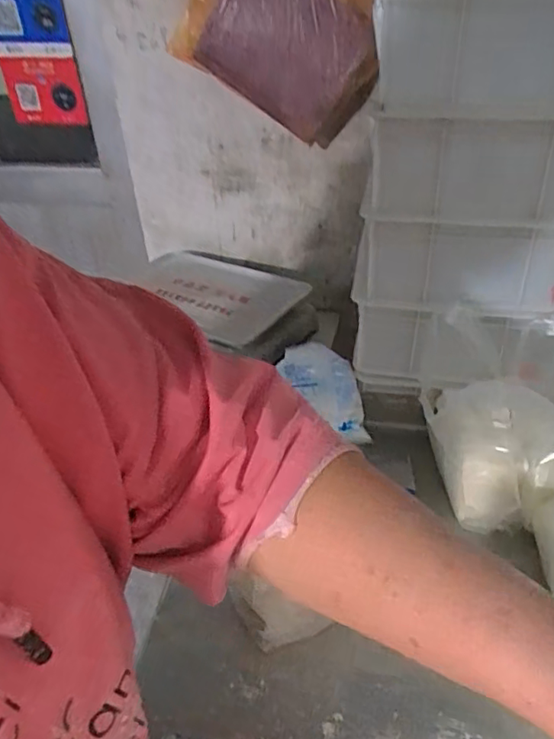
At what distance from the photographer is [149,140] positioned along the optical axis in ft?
3.649

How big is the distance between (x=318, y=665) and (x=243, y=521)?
36.8cm

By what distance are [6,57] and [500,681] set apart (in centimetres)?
137.5

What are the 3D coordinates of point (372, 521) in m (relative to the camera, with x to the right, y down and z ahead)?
(0.043, 0.068, 0.251)

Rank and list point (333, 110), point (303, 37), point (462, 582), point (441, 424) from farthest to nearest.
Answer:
point (333, 110) > point (303, 37) > point (441, 424) > point (462, 582)

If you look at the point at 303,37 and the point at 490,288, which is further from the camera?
the point at 303,37

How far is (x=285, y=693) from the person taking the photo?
533mm

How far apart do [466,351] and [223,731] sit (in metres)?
0.523

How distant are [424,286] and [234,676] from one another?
512 millimetres

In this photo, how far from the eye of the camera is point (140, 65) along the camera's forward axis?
1012 mm

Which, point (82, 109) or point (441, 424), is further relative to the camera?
point (82, 109)

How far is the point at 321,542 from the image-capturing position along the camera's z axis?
26.3 centimetres

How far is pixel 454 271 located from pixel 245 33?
49.7cm

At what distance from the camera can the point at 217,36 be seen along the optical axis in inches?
35.43

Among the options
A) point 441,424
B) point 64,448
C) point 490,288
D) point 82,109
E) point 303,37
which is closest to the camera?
point 64,448

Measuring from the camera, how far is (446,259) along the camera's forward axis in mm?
713

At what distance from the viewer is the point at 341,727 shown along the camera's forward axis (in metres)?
0.506

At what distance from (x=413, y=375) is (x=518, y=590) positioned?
606mm

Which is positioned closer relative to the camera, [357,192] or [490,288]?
[490,288]

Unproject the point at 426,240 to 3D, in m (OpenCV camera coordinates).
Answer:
(0.185, -0.156, 0.707)

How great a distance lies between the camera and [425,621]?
0.226m

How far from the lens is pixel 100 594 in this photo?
0.850 feet

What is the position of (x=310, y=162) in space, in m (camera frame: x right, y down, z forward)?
(0.064, -0.371, 1.067)
